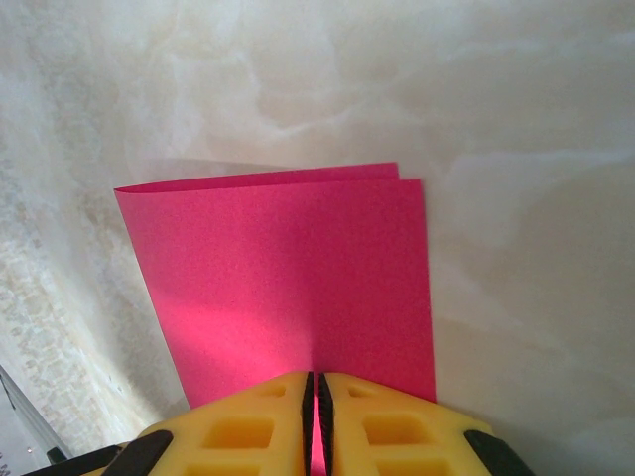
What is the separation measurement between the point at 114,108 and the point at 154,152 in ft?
0.069

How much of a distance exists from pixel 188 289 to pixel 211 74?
60mm

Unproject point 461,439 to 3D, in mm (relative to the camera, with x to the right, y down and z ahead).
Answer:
(23, 31, 60)

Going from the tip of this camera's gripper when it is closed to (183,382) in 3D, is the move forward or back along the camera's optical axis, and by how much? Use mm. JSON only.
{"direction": "forward", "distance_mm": 47}

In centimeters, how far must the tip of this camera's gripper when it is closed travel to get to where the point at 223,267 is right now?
3.8

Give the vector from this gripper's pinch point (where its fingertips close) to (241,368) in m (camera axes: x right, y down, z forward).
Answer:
(-0.022, 0.001, 0.018)

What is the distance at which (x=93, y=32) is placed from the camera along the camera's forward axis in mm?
107

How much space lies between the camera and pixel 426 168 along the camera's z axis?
0.060 meters

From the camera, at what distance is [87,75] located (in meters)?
0.117

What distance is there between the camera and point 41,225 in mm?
196

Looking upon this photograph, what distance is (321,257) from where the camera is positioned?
3.06 inches

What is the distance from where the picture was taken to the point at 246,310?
0.326ft

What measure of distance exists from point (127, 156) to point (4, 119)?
111mm

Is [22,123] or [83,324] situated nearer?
[22,123]

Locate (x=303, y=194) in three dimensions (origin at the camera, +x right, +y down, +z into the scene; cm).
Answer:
(-0.3, -0.9, 7.5)

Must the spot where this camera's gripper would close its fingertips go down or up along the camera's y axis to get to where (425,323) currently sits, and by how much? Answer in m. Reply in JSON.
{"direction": "up", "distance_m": 0.021}

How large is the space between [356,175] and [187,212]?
52mm

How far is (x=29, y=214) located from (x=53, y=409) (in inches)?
9.85

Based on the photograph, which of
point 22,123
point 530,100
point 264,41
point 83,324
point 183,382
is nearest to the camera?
point 530,100

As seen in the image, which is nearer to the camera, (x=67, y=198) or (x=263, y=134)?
(x=263, y=134)

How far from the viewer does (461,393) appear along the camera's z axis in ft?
0.228

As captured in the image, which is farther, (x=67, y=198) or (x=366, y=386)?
(x=67, y=198)

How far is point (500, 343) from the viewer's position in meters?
0.062

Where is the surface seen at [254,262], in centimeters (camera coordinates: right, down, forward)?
(-1.5, 0.5, 9.1)

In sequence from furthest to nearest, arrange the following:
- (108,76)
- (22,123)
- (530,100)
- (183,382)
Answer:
(22,123), (183,382), (108,76), (530,100)

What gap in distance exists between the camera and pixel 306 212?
0.076 metres
